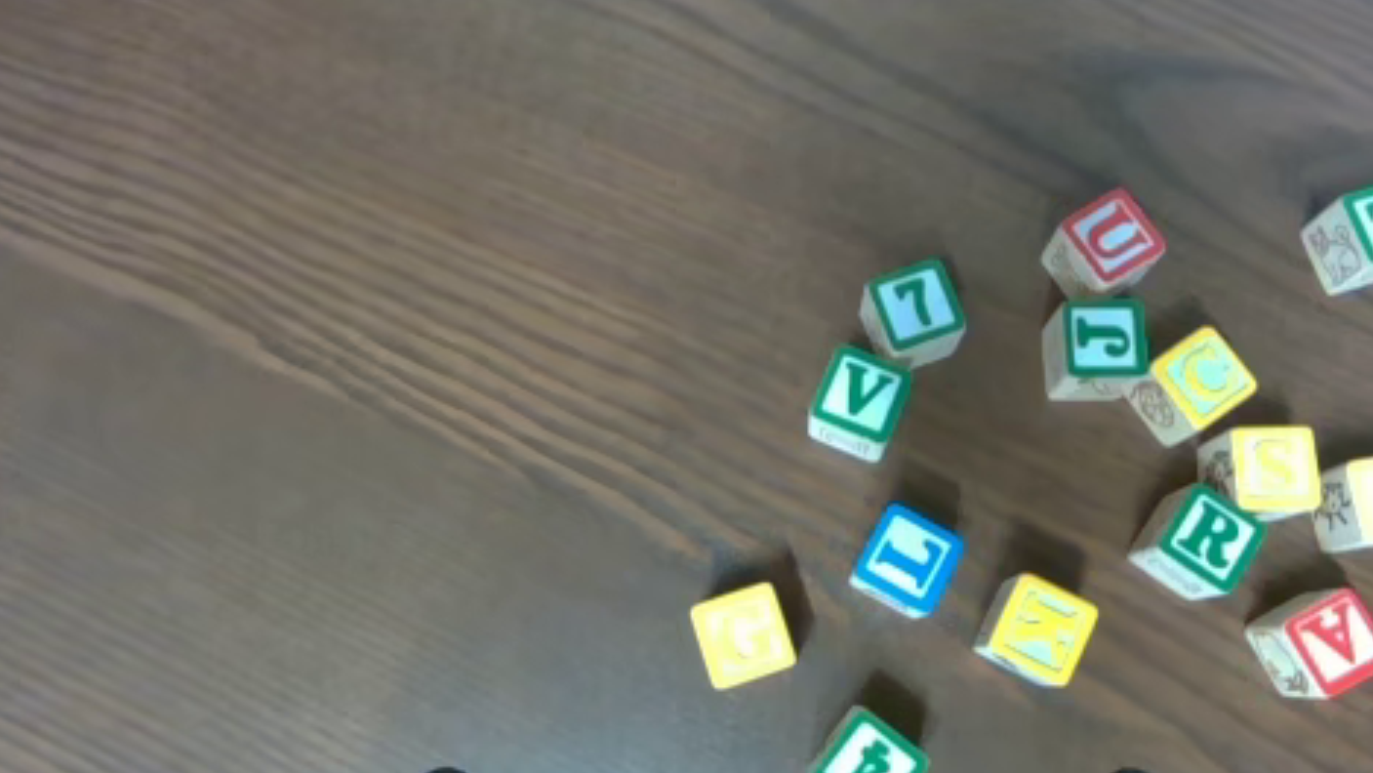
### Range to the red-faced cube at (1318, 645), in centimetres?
The range from the camera to the red-faced cube at (1318, 645) is 32.7cm.

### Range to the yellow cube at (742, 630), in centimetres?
The range from the camera to the yellow cube at (742, 630) is 33.0cm.

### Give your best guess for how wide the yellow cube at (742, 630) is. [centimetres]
The real width of the yellow cube at (742, 630) is roughly 3.0cm.

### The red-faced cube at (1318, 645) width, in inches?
To fit around the red-faced cube at (1318, 645), the fingers should spread 1.5in.

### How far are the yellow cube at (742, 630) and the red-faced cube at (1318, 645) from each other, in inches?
The vector from the yellow cube at (742, 630) to the red-faced cube at (1318, 645) has a length of 7.9in.

